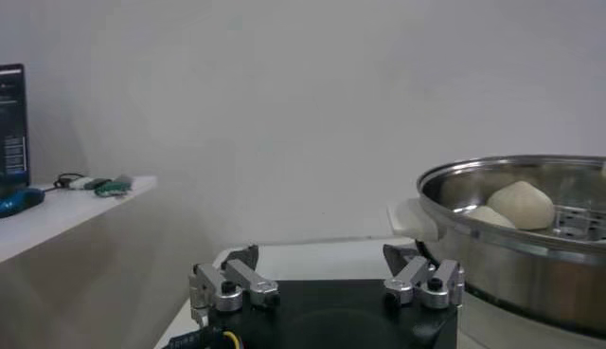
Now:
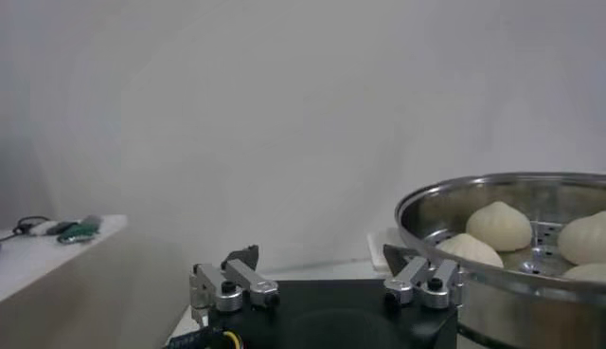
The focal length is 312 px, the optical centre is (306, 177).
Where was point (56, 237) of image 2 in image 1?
[93, 191]
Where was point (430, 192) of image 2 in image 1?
[453, 169]
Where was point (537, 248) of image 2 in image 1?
[558, 230]
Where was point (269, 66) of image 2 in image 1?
[299, 40]
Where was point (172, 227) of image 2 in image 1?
[196, 193]
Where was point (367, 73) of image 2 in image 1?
[397, 51]
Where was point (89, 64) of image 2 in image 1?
[126, 30]
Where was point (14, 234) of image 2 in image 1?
[55, 187]
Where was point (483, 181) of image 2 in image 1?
[507, 162]
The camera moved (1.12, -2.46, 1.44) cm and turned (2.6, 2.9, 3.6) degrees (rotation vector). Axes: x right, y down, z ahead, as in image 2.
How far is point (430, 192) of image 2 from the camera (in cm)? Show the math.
In image 1: (453, 169)
Lens distortion: small
Corrected for the turn = (453, 169) rotated by (-2.6, -2.9, -3.6) degrees = (434, 175)
Parallax in y = 175 - 192 = -17 px
Pixels from centre = 175 - 177 = -2 px
Depth = (focal length * move down - pixels from centre * move ahead) / parallax = (312 * (-2.46) - (-2) * 1.44) / (-17) = (-767.52 - (-2.88)) / (-17) = -764.64 / (-17) = 45.0 cm
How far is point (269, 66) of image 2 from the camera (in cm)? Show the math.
In image 1: (299, 40)
Lens distortion: small
Corrected for the turn = (299, 40) rotated by (-2.6, -2.9, -3.6) degrees = (275, 57)
Parallax in y = 57 - 66 = -9 px, too small to triangulate
Depth by eye ≈ 63.3 cm
